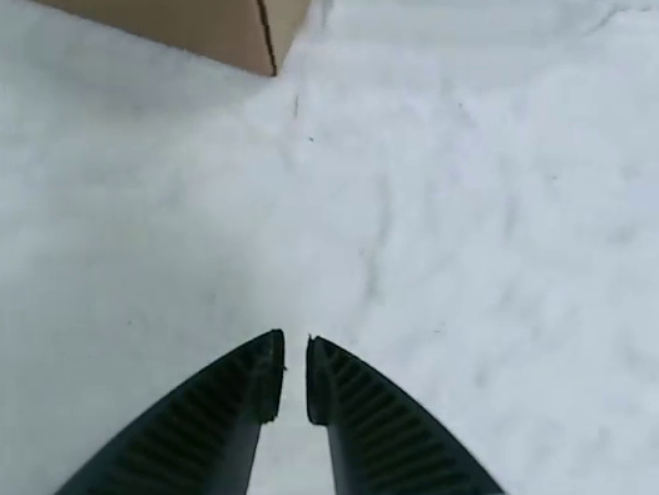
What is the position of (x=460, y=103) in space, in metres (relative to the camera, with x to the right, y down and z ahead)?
(0.047, -0.052, 0.207)

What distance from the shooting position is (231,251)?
199 mm

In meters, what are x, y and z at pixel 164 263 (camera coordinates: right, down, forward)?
(-0.058, 0.006, 0.198)

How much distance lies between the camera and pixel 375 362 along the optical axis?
0.621 ft

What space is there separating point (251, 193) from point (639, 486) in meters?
0.160

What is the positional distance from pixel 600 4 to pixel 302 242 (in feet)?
0.464

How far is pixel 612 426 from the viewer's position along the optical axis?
0.183 m

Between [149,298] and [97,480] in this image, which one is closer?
[97,480]

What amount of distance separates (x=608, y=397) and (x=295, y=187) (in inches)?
4.98

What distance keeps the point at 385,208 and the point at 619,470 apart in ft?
0.373

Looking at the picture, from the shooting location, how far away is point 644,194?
19.9 centimetres

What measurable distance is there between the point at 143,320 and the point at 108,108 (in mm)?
81

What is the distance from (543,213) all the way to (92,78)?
0.172m

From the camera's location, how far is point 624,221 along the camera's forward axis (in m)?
0.198

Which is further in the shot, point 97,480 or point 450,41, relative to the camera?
point 450,41

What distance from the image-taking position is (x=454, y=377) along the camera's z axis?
0.188 meters

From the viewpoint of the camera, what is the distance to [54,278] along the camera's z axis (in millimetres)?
199

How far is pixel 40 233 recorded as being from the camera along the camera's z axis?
0.202 meters

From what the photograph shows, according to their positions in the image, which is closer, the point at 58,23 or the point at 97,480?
the point at 97,480

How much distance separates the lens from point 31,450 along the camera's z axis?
18.6 cm

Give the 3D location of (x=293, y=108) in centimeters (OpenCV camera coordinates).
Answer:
(-1.3, -5.1, 20.8)
